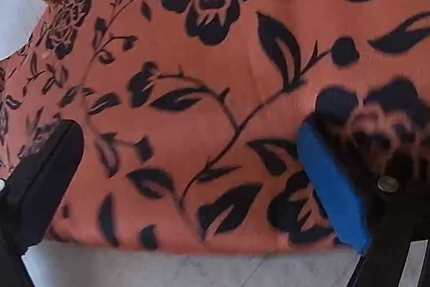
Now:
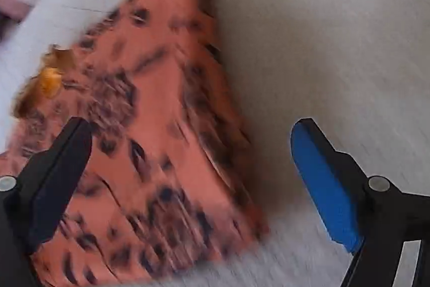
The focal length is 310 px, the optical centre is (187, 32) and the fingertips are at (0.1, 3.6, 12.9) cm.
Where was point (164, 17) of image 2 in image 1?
out of view
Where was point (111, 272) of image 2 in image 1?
[195, 236]
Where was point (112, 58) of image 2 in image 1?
out of view
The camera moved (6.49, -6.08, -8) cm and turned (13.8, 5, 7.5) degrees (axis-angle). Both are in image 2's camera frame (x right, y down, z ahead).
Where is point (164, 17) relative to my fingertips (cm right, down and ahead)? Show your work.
Match in image 1: out of view, so can't triangulate
Estimated depth ≈ 25.2 cm
Right of the camera = (x - centre x) × depth / focal length = (164 - 187) × 25.2 / 310 = -1.9 cm
Down from the camera = (y - centre y) × depth / focal length = (17 - 32) × 25.2 / 310 = -1.2 cm
From the fingertips = (right, down, depth) - fingertips = (-1.9, -1.2, 25.2) - (0.1, 3.6, 12.9) = (-2.0, -4.8, 12.3) cm
Between the fingers? no
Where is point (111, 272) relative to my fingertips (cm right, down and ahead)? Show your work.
Match in image 1: (195, 236)
Lens distortion: too large to triangulate
Estimated depth ≈ 18.6 cm
Right of the camera ≈ -6.0 cm
Down from the camera ≈ 19.0 cm
From the fingertips = (right, down, depth) - fingertips = (-6.0, 19.0, 18.6) - (0.1, 3.6, 12.9) = (-6.1, 15.4, 5.7) cm
Between the fingers? no
